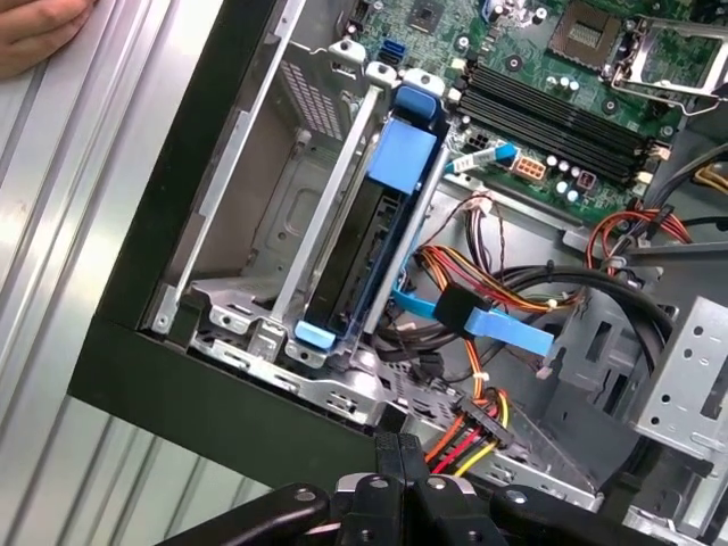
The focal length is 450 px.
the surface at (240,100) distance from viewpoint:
17.4 cm
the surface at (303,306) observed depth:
19.4 cm
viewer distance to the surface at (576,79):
31.7 cm
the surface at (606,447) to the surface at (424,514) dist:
19.3 cm
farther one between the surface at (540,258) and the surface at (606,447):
The surface at (540,258)
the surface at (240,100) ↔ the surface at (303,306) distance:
8.6 cm
